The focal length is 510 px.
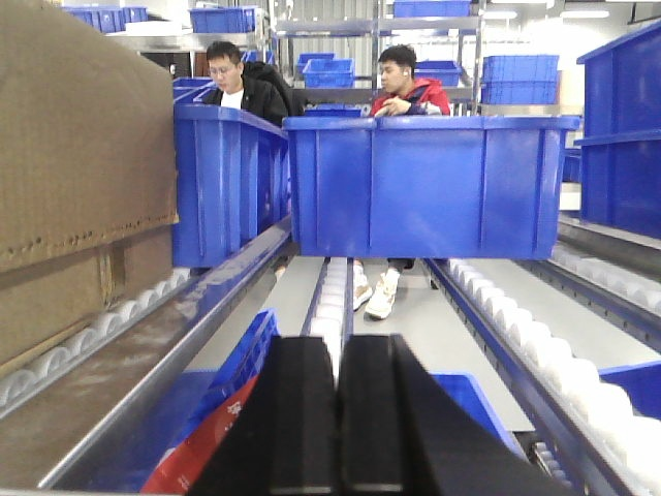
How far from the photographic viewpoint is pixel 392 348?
0.109 m

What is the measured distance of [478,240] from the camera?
631mm

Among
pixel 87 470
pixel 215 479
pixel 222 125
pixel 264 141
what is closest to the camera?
pixel 215 479

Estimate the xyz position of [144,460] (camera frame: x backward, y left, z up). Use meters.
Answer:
(-0.241, 0.087, -0.108)

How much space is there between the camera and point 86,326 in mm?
370

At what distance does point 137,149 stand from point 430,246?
1.200 feet

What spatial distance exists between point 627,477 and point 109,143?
14.68 inches

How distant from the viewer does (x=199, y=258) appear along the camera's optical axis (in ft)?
1.770

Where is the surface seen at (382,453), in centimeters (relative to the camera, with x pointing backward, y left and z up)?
(-7.9, -0.8, -3.4)

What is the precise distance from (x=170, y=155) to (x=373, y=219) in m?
0.257

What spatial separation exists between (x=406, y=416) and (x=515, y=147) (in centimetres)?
57.5

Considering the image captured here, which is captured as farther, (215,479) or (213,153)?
(213,153)

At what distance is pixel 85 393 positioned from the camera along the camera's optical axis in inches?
9.41

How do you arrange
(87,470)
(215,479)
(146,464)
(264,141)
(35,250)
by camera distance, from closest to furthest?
(215,479)
(87,470)
(146,464)
(35,250)
(264,141)

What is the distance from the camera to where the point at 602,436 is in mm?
236

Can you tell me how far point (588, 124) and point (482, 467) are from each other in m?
1.039

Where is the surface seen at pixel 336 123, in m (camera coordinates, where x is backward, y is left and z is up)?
(-0.619, -0.008, 0.131)

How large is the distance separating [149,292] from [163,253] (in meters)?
0.053

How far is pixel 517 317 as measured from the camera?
40.0 centimetres

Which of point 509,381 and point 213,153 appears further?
point 213,153

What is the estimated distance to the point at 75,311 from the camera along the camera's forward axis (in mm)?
355

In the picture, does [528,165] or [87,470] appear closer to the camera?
[87,470]

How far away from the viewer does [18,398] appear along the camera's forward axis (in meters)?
0.280
